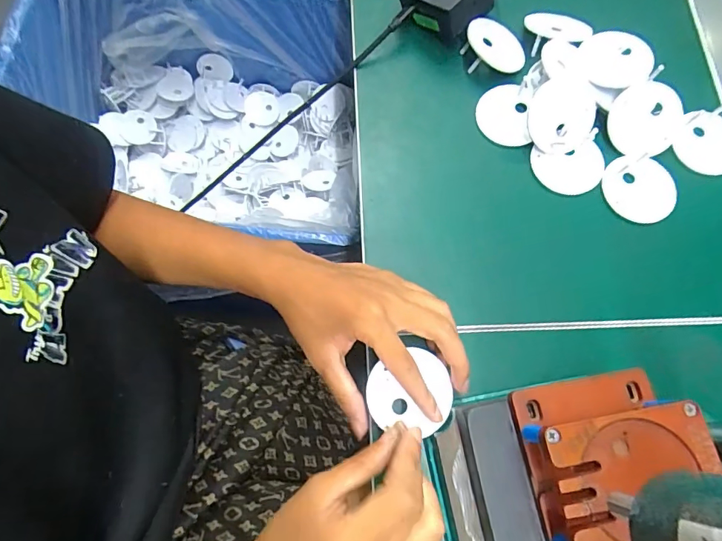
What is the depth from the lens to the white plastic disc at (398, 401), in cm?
31.7
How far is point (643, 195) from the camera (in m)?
0.386
